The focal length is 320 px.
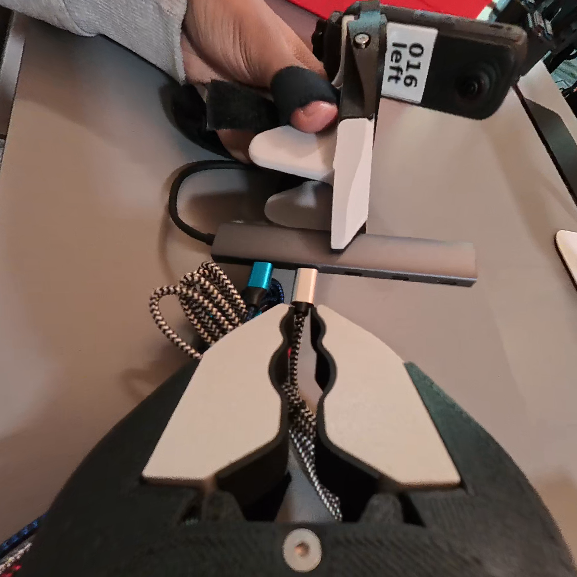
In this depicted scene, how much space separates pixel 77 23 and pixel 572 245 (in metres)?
0.486

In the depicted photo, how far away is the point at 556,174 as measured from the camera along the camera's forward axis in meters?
0.450

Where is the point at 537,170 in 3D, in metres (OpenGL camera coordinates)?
(0.329, 0.150, -0.431)

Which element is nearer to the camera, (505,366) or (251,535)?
(251,535)

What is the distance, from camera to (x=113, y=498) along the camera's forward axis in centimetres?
5.8

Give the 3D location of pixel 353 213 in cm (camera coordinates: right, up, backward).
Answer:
(2.9, 3.1, -14.6)

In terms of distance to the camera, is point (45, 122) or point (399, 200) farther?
point (399, 200)

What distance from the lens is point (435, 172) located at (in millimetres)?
332

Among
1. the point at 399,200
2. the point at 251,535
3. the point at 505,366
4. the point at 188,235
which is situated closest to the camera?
the point at 251,535

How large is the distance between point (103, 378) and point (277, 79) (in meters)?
0.159

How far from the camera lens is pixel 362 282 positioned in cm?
22.7

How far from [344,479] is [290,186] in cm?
17.9

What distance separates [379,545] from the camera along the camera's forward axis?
0.046 meters

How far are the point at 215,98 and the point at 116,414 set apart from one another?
6.15 inches

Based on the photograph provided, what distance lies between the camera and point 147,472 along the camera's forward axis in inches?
2.46

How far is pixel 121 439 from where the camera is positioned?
0.070m

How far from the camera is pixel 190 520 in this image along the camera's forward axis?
0.057 metres
